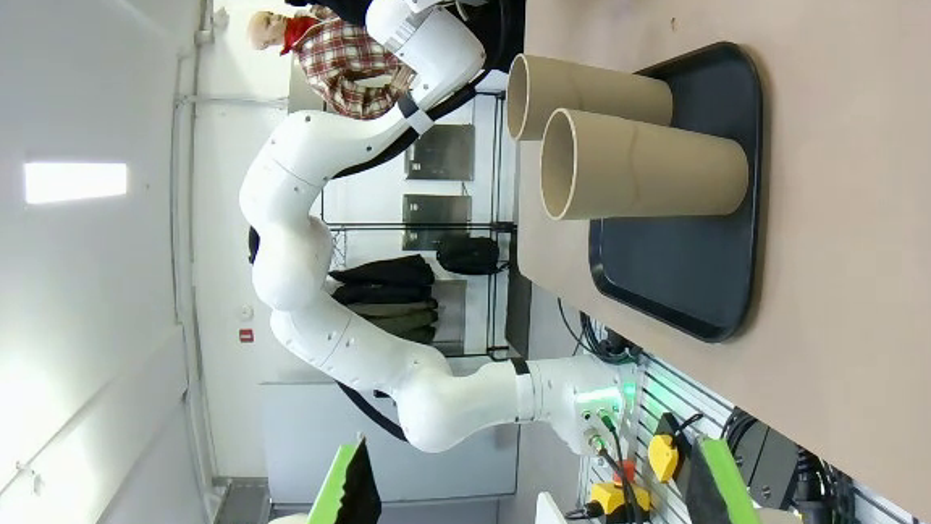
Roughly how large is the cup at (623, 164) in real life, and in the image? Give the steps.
Actual size: about 17.2 cm
Edges: (542, 164), (747, 164)
Apparent size = 747 - 542 = 205 px
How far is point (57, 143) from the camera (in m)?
2.066
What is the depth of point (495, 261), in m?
4.021
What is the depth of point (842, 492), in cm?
48.7
